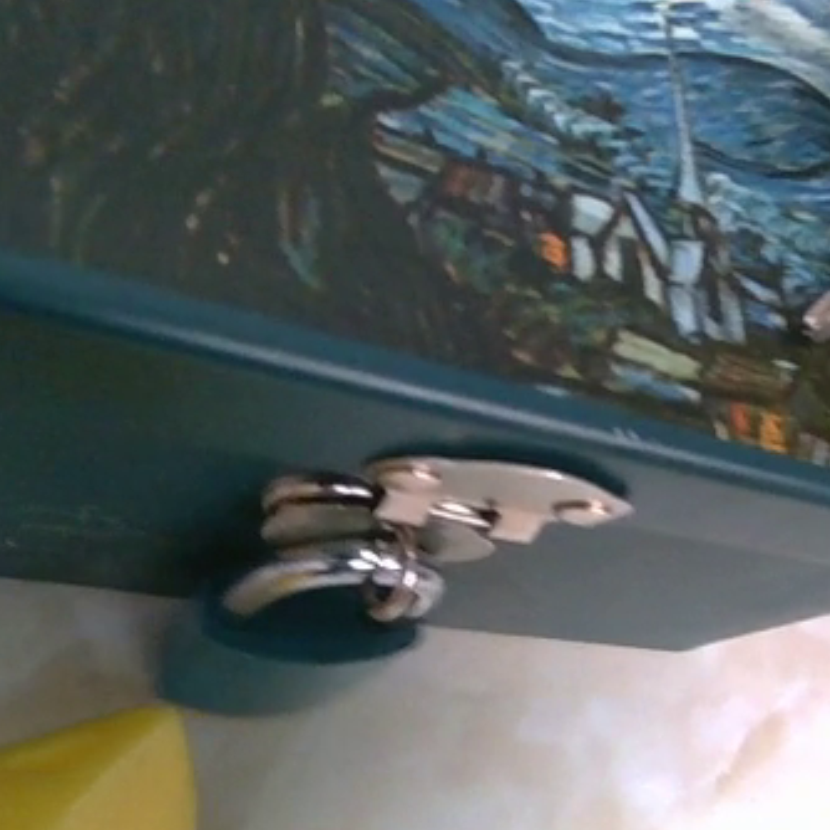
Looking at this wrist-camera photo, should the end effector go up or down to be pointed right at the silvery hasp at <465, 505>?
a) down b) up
b) up
